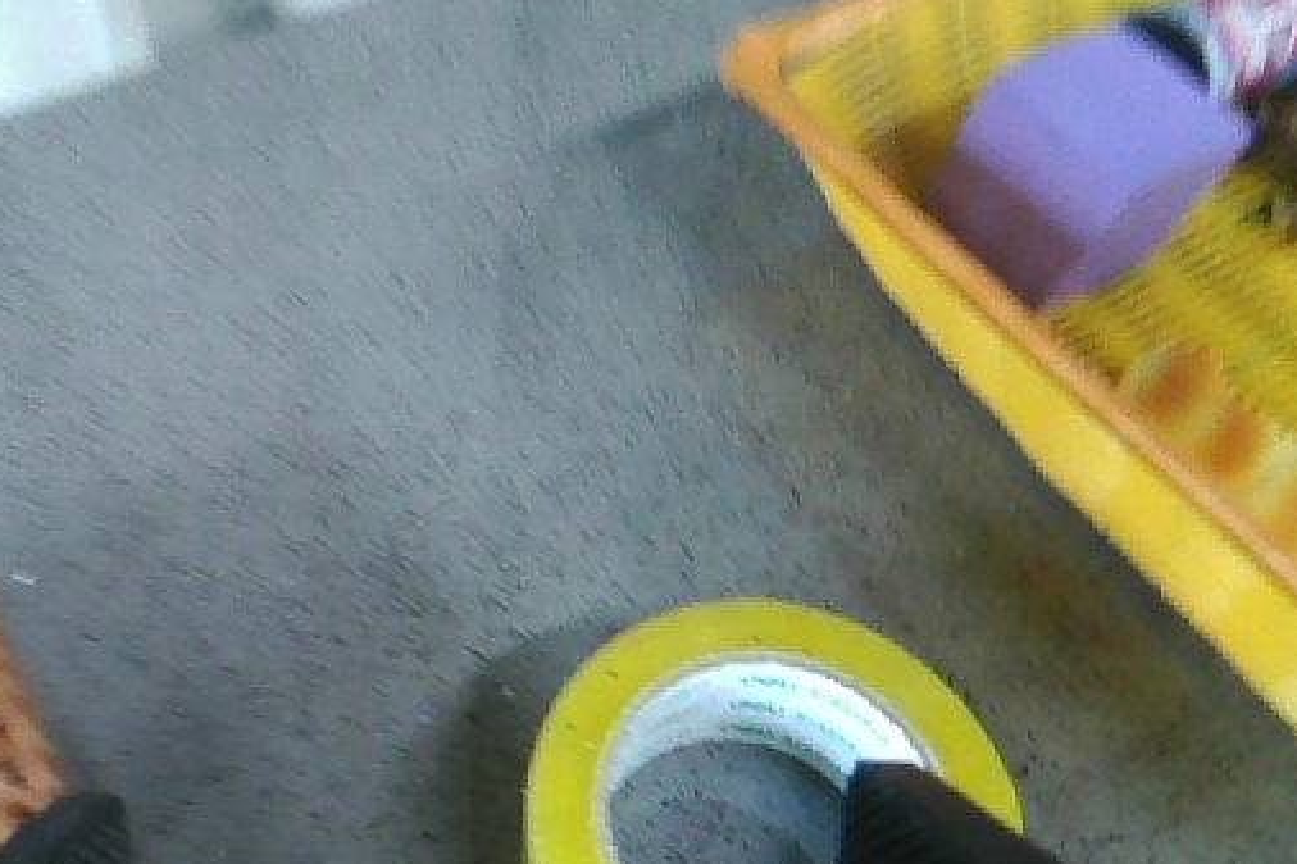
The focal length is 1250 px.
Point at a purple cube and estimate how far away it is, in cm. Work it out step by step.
Position in the image: (1093, 144)
Endpoints: (991, 82), (1165, 237)
Span in the image = √((1165 − 991)² + (237 − 82)²) = 233 px
Real span ≈ 7.7 cm
Distance from the camera = focal length × real span ÷ span in the image = 1250 × 7.7 ÷ 233 = 41.3 cm
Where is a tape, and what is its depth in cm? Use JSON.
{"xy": [803, 683], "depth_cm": 30.4}
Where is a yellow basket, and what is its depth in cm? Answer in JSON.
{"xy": [1172, 396], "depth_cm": 36.7}
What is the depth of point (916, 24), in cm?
44.2
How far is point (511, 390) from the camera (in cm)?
41.7
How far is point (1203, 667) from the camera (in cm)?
36.2
